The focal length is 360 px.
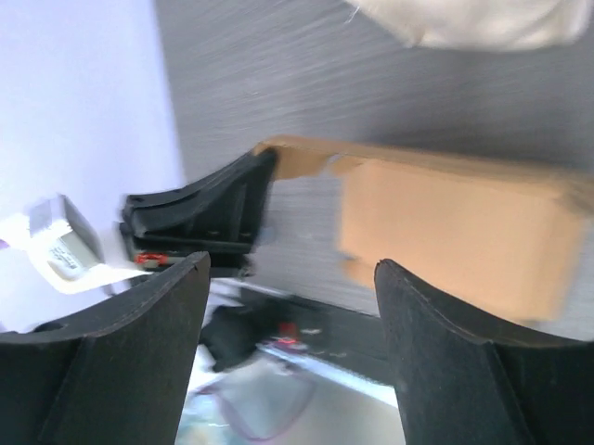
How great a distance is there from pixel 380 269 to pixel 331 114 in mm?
353

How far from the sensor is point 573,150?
30.5 cm

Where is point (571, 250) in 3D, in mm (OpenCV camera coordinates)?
(245, 26, 322)

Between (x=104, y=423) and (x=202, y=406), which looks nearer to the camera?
(x=104, y=423)

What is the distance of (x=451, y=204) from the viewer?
38.4 cm

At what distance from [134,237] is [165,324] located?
17.2 cm

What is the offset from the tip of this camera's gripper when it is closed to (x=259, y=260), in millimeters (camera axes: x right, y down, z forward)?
(-65, 48, 481)

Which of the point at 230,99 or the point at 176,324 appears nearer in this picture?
the point at 176,324

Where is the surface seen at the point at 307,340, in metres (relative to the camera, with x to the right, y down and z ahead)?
(0.015, 0.191, 0.583)

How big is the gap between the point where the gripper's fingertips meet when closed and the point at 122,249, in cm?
16.8

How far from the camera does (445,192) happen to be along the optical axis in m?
0.386

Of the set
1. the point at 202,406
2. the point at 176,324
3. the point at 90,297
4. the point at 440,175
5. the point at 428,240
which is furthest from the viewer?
the point at 202,406

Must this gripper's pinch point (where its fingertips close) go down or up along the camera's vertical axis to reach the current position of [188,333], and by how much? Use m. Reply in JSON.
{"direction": "down", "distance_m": 0.019}

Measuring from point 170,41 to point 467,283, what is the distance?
24.90 inches

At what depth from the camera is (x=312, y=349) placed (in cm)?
58.2

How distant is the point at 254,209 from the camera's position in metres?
0.299

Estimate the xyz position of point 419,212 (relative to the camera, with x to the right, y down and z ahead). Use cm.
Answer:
(13.7, -1.1, 41.0)

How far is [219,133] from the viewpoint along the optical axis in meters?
0.621

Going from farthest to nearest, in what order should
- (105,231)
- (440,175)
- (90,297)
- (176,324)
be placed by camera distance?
(90,297) → (440,175) → (105,231) → (176,324)

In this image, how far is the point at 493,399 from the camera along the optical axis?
0.201ft

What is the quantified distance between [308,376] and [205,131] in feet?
1.517

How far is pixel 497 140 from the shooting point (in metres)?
0.342

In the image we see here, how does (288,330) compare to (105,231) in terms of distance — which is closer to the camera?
(105,231)

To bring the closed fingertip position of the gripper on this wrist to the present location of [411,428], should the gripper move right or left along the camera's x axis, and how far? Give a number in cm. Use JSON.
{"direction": "right", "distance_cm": 3.5}

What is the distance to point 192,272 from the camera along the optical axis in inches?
4.91

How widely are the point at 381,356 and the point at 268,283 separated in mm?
225

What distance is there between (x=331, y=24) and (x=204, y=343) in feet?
1.464
